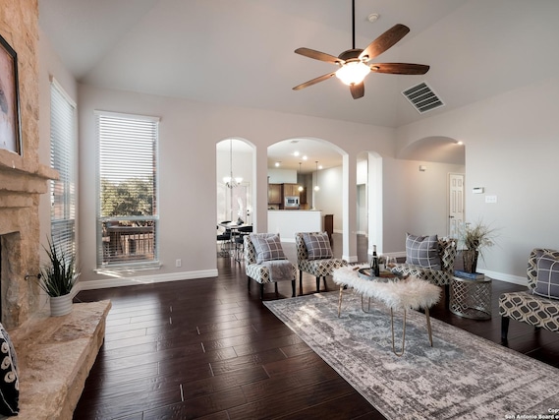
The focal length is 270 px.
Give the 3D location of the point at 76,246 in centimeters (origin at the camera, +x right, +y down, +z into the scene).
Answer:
(-308, 55, 409)

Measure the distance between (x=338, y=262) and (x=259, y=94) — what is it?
3.33 m

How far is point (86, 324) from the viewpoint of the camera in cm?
227

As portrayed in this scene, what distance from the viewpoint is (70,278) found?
2541mm

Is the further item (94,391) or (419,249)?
(419,249)

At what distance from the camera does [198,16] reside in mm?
3654

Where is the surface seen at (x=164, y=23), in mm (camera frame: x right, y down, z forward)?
(-1548, -2508, 3648)

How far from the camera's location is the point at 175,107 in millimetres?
4793

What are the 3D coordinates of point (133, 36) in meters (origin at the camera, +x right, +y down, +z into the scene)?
(-2.04, -2.40, 3.77)

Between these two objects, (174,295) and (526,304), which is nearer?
(526,304)

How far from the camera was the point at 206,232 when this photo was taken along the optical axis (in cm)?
501

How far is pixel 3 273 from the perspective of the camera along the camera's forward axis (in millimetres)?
2108

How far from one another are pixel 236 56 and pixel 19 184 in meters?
3.47

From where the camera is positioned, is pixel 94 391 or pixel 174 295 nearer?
pixel 94 391

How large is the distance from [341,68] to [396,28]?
1.94ft

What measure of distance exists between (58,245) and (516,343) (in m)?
5.25

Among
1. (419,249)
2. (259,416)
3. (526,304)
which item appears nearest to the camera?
(259,416)

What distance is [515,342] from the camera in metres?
2.69

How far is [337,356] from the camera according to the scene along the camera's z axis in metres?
2.41

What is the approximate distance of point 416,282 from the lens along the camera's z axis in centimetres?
269

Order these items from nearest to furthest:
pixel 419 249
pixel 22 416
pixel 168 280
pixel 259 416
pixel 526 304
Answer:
pixel 22 416
pixel 259 416
pixel 526 304
pixel 419 249
pixel 168 280

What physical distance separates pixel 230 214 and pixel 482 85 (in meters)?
7.78

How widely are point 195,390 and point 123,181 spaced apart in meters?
3.69
